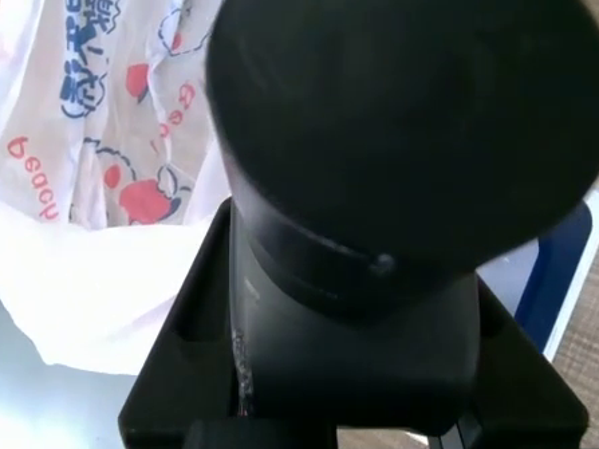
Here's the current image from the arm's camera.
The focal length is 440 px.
**Question:** Could you tell me how far apart the spot at pixel x=129, y=197 and the bag at pixel x=54, y=190 really are?
**Answer:** approximately 5.5 centimetres

**Question:** Not the pixel distance, the real one: how far is the spot at pixel x=81, y=287 from the scanner at pixel x=560, y=263?
**Answer:** approximately 21.6 centimetres

**Question:** farther from camera: the bag at pixel x=54, y=190 or the scanner at pixel x=560, y=263?
**Answer:** the bag

**Question:** Could you tell me how far apart the spot at pixel x=538, y=425 and the spot at pixel x=146, y=10 really are?
**Answer:** approximately 33.4 centimetres

**Question:** how far away is the spot at pixel x=186, y=82 from the camera in this shot
**Answer:** approximately 30.5 centimetres

**Question:** What's the range from the camera to the spot at pixel x=121, y=189?
**Answer:** approximately 31.7 centimetres

**Question:** Is the separation between the spot at pixel x=596, y=274 and the camera under 10 centimetres? Yes or no?
**Answer:** no

**Question:** Which is nearest the camera out of the spot at pixel x=81, y=287 and the spot at pixel x=538, y=425?
**Answer:** the spot at pixel x=538, y=425

